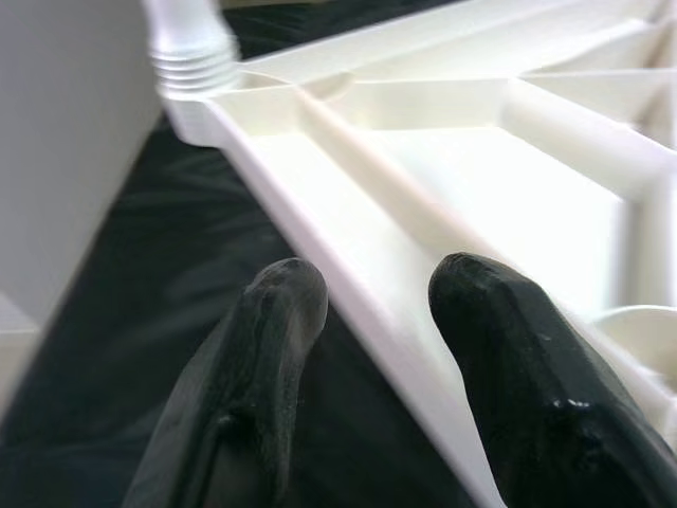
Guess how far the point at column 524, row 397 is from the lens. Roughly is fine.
Somewhere near 6 centimeters.
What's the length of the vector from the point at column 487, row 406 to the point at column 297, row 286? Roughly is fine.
4 centimeters or so.
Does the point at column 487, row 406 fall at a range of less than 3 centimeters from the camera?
no
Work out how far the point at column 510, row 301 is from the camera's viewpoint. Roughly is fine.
I'd say 7 centimeters.
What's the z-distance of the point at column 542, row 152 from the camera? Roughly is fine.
Close to 23 centimeters.
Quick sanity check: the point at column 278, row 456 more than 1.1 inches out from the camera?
yes
